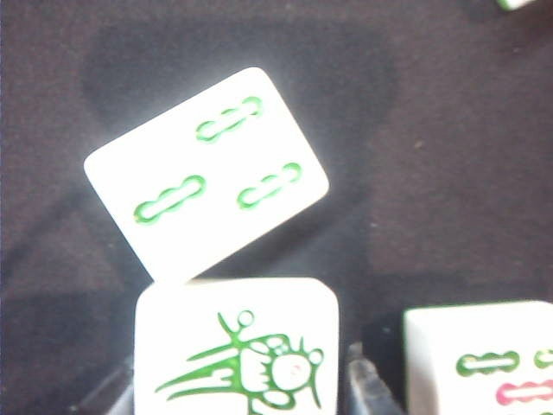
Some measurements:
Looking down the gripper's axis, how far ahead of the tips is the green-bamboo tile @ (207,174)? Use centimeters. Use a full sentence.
Projected onto the approach axis, the distance from the fingertips to the green-bamboo tile @ (207,174) comes to 1.2 cm.
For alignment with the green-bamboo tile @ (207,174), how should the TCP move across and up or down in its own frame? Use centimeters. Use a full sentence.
In the end effector's frame, pointing the fingers straight at the green-bamboo tile @ (207,174) calls for a shift of 0.7 cm to the left and 4.5 cm up.
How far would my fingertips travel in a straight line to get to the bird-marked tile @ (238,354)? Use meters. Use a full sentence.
From the end effector fingertips to the bird-marked tile @ (238,354) it is 0.013 m.
